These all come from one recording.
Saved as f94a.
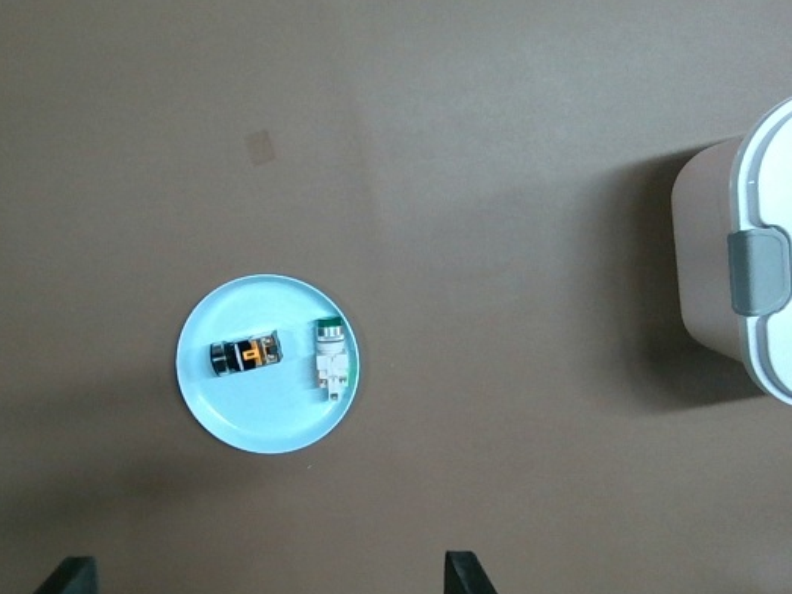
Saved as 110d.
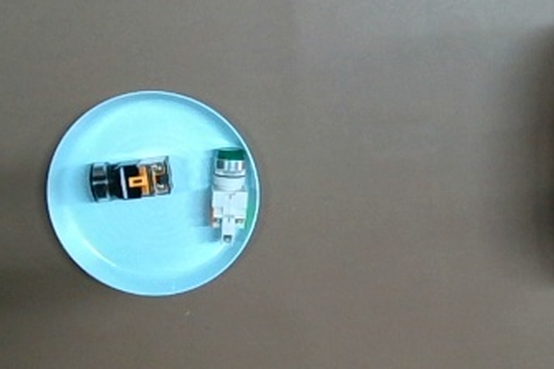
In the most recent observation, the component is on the left.
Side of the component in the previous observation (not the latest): left.
